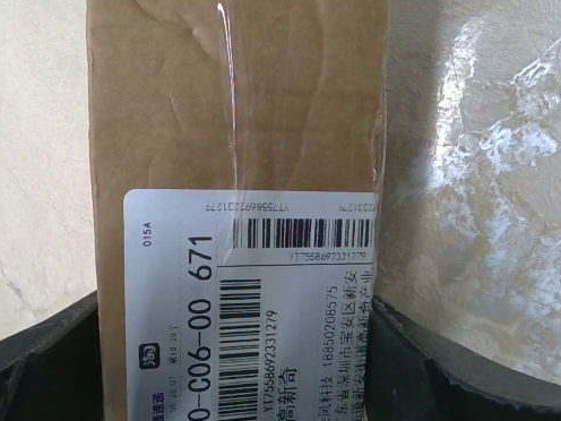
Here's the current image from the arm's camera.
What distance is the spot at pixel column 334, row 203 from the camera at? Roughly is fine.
12 cm.

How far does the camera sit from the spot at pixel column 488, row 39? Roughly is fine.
15 cm.

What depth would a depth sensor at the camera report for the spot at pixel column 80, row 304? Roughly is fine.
12 cm.

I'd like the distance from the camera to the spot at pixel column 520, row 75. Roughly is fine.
15 cm.

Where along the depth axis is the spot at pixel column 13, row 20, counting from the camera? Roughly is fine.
25 cm.

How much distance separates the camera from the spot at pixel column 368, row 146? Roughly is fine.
12 cm.

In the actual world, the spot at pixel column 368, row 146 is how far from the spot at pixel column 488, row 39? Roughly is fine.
7 cm.

